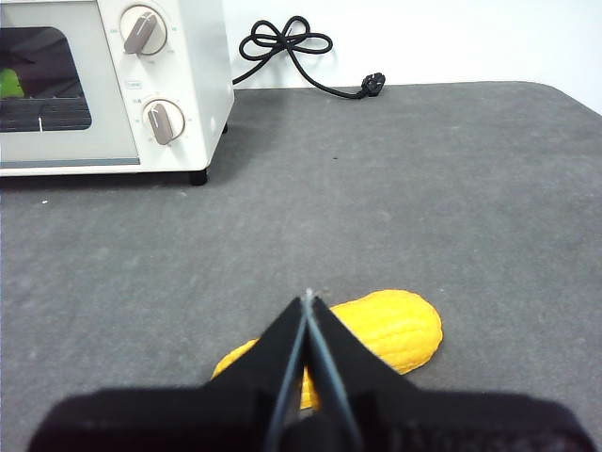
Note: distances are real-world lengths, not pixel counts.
The direct distance between point (294, 123) and point (327, 273) works out to 32 cm.
The straight-line distance between point (157, 369) and point (322, 193) is 23 cm.
The straight-line distance between point (587, 391) and point (376, 195) is 24 cm.
From the viewpoint of this photo, point (327, 273) is 33 cm away.
From the lens, point (157, 369) is about 26 cm away.
The depth of point (322, 193) minus the depth of point (153, 121) comes out to 6 cm.
